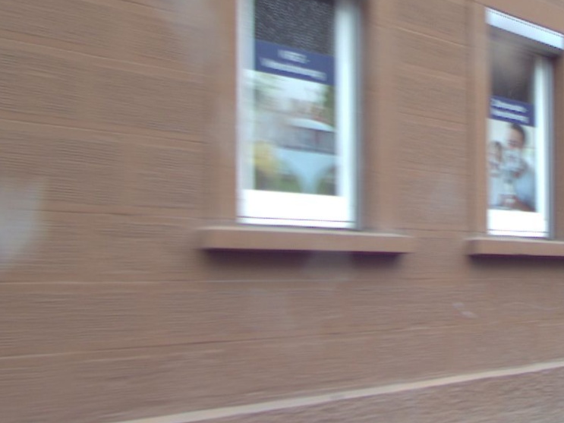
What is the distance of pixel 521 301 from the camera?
492 cm

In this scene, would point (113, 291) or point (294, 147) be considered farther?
point (294, 147)

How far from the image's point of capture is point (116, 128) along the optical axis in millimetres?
3411

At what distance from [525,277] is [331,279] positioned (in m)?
1.68

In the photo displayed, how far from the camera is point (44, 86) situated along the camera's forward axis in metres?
3.24

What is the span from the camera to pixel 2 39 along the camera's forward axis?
3.16 metres

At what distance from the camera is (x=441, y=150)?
4.56 meters

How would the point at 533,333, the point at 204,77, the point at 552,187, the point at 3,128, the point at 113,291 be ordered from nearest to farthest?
the point at 3,128 < the point at 113,291 < the point at 204,77 < the point at 533,333 < the point at 552,187

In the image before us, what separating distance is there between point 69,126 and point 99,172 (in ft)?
0.70

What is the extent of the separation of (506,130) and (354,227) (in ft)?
5.41

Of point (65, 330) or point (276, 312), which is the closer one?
point (65, 330)

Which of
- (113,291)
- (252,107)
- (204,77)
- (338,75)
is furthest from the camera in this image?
(338,75)

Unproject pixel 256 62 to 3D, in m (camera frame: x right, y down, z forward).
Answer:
(-0.12, -0.75, 4.05)

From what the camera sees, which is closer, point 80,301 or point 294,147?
point 80,301

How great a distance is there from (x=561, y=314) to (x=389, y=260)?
175 cm

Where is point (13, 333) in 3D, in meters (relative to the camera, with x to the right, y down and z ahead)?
(-1.05, 0.47, 3.11)

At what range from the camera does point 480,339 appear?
4.64 metres

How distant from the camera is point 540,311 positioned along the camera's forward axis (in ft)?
16.5

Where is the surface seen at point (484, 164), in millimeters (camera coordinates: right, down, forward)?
(1305, -295, 4757)

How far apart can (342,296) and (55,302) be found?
151 centimetres

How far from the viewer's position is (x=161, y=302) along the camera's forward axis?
3.46 m

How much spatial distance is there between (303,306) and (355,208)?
2.31ft

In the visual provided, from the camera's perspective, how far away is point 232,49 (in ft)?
12.2
